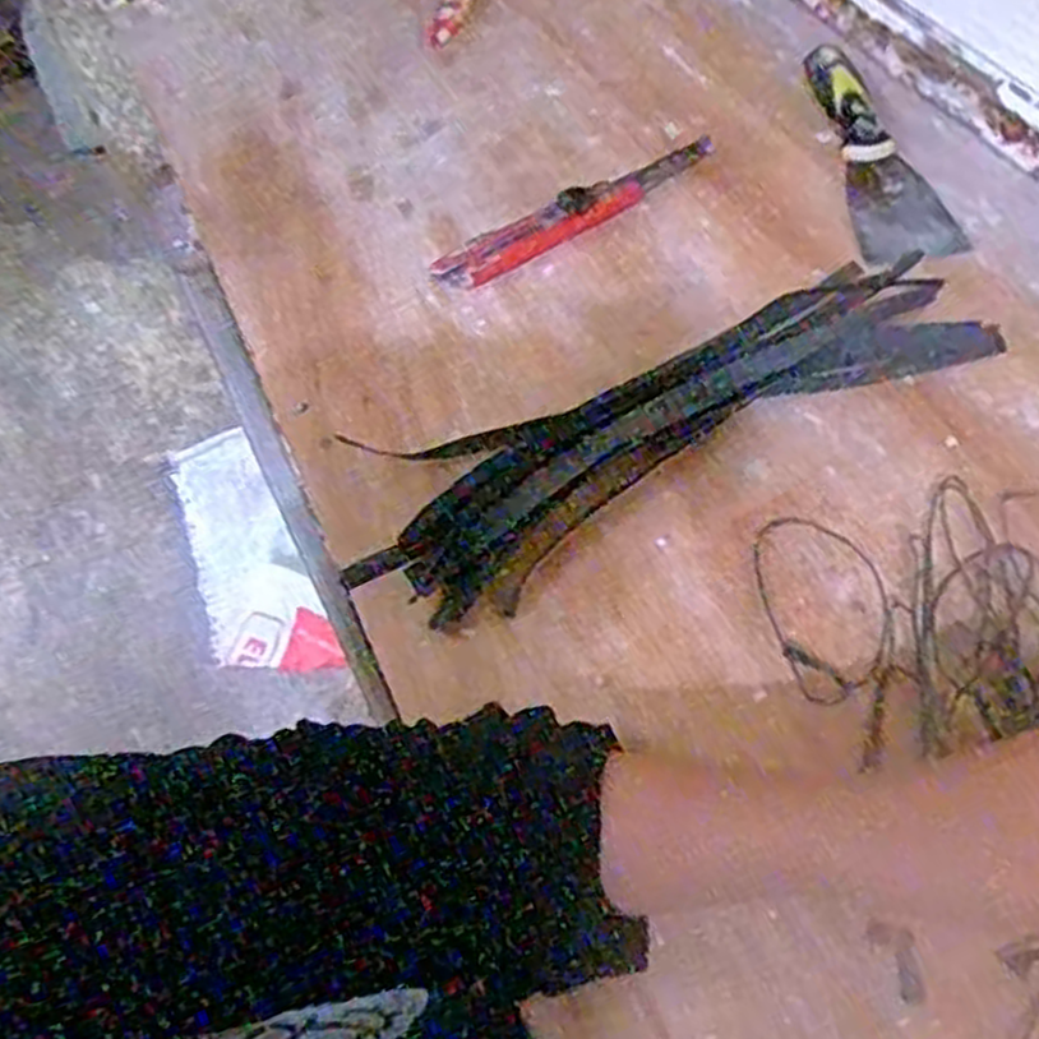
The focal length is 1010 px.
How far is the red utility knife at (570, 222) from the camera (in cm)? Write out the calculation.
Edge pixels: (438, 281), (709, 138)
True size across the line of sight ≈ 18.4 cm
Apparent size = √((709 − 438)² + (281 − 138)²) = 306 px
Depth = focal length × true size / apparent size = 1010 × 18.4 / 306 = 60.7 cm
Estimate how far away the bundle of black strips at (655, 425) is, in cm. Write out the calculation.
Edge pixels: (344, 588), (987, 328)
True size across the line of sight ≈ 34.3 cm
Apparent size = √((987 − 344)² + (588 − 328)²) = 694 px
Depth = focal length × true size / apparent size = 1010 × 34.3 / 694 = 49.9 cm
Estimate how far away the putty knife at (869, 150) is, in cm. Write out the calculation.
Edge pixels: (810, 50), (947, 256)
True size across the line of sight ≈ 15.0 cm
Apparent size = √((947 − 810)² + (256 − 50)²) = 247 px
Depth = focal length × true size / apparent size = 1010 × 15.0 / 247 = 61.3 cm
